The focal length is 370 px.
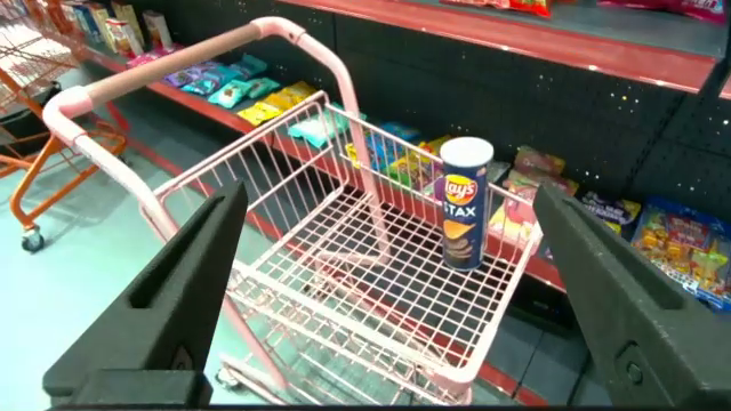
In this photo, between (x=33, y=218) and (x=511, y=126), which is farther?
(x=33, y=218)

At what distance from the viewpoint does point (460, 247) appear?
0.574 meters

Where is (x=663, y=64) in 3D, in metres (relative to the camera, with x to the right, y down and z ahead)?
(0.362, -0.181, 0.457)

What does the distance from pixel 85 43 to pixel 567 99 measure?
192.0cm

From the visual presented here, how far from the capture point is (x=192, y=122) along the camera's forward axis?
180.9 centimetres

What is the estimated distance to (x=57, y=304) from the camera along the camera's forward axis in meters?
1.285

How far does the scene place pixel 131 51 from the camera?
1489 mm

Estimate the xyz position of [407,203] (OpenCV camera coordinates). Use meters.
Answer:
(0.091, -0.018, 0.860)

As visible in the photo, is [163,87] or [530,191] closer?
[530,191]

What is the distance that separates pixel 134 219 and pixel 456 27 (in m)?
1.482

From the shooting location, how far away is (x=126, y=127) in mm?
1841

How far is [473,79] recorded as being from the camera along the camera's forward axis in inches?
35.86

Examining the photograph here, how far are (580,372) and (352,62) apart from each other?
1055 mm

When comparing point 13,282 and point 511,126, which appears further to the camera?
point 13,282

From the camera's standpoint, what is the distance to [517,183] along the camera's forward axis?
33.71 inches

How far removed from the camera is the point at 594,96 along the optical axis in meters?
0.782

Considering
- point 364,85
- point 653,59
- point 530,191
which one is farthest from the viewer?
point 364,85

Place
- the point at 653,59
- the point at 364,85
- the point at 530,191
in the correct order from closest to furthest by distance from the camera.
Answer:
1. the point at 653,59
2. the point at 530,191
3. the point at 364,85

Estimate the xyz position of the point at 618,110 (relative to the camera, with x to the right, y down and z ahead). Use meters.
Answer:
(0.520, -0.211, 0.771)

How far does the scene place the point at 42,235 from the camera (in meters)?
1.502

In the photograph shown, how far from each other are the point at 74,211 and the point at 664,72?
1979 mm

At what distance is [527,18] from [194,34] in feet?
4.507

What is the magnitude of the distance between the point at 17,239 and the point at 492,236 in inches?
72.25
